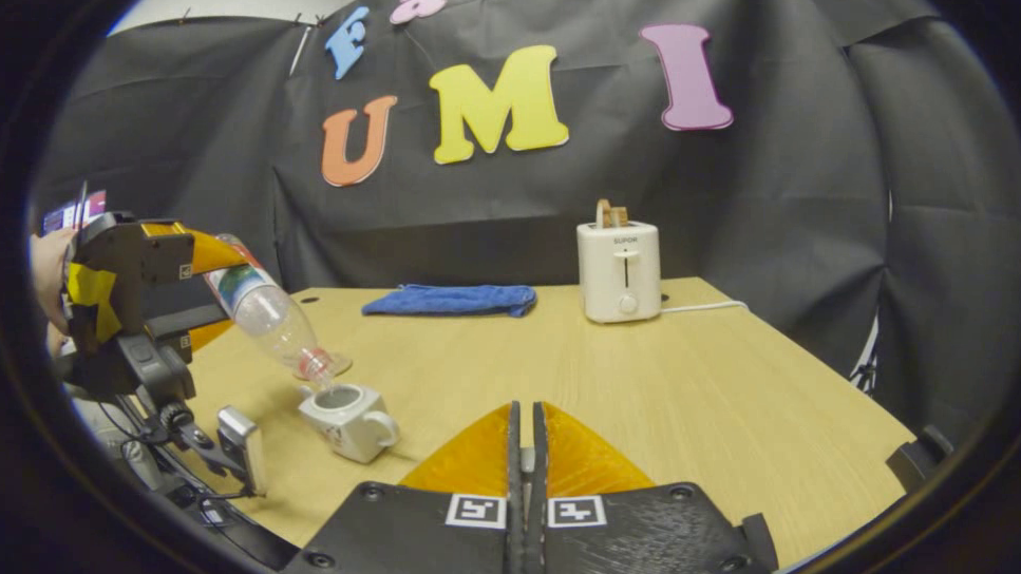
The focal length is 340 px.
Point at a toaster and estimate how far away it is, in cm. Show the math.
Location: (621, 271)
Edges: (577, 263), (660, 258)
Size in pixels = √((660 − 577)² + (263 − 258)²) = 83 px
True size ≈ 13.1 cm
Depth = focal length × true size ÷ size in pixels = 340 × 13.1 ÷ 83 = 53.7 cm
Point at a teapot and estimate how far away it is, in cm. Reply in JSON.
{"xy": [347, 418], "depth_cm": 19.0}
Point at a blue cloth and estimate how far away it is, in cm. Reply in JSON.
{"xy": [450, 300], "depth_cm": 65.5}
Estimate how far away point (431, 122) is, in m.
0.820
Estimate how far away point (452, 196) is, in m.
0.813
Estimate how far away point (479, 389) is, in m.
0.343
